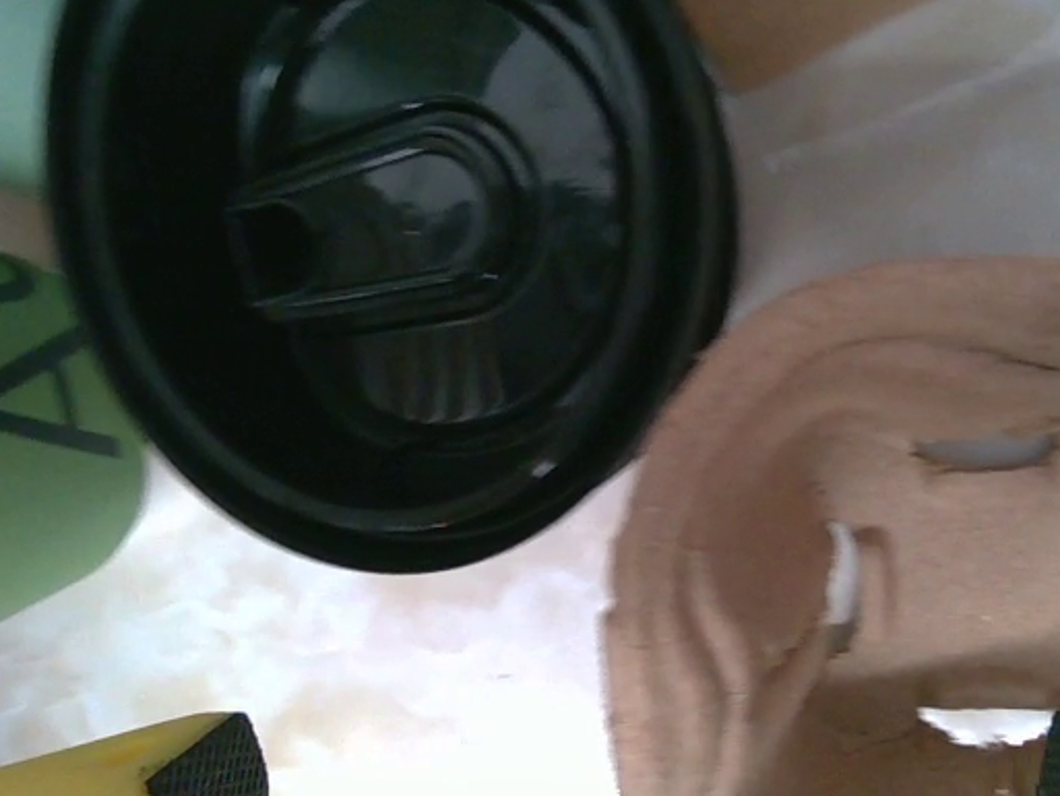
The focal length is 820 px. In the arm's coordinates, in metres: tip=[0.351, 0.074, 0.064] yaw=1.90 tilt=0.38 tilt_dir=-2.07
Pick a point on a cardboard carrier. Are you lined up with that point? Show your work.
Cardboard carrier: pixel (961, 563)
Spot straight below the gripper: (662, 738)
Error right in the image ≈ 0.038 m
Error up in the image ≈ 0.009 m
Image right, in the arm's axes = (cos(yaw), sin(yaw)) = (cos(1.90), sin(1.90)) = (-0.323, 0.946)
Image up, in the arm's axes = (-sin(yaw), cos(yaw)) = (-0.946, -0.323)
Move = error right × image right + error up × image up = 0.038 × (-0.323, 0.946) + 0.009 × (-0.946, -0.323) = (-0.021, 0.033) m
New position = tip + move = (0.351, 0.074) + (-0.021, 0.033) = (0.330, 0.107) m
Length of the move = √((-0.021)² + 0.033²) = 0.039 m
Lined up (within 0.02 m)? 0.039 ≥ 0.02, so no
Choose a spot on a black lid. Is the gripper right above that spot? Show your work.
Black lid: pixel (393, 253)
Spot straight below the gripper: (662, 738)
Error right in the image ≈ -0.044 m
Error up in the image ≈ 0.058 m
Image right, in the arm's axes = (cos(yaw), sin(yaw)) = (cos(1.90), sin(1.90)) = (-0.323, 0.946)
Image up, in the arm's axes = (-sin(yaw), cos(yaw)) = (-0.946, -0.323)
Move = error right × image right + error up × image up = -0.044 × (-0.323, 0.946) + 0.058 × (-0.946, -0.323) = (-0.041, -0.060) m
New position = tip + move = (0.351, 0.074) + (-0.041, -0.060) = (0.310, 0.014) m
Length of the move = √((-0.041)² + (-0.060)²) = 0.073 m
Lined up (within 0.02 m)? 0.073 ≥ 0.02, so no
